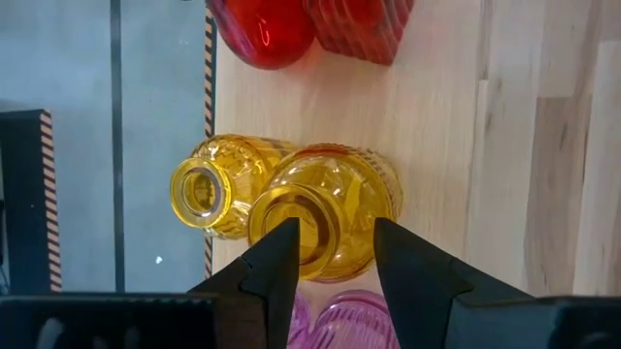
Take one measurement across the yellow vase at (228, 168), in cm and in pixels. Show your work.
Real size ≈ 5.7 cm
Edges: (196, 227), (247, 137)
Size in the image = √((247 - 196)² + (227 - 137)²) = 103 px
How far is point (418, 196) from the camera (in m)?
0.21
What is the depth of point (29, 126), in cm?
185.2
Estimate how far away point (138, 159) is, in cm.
160.6
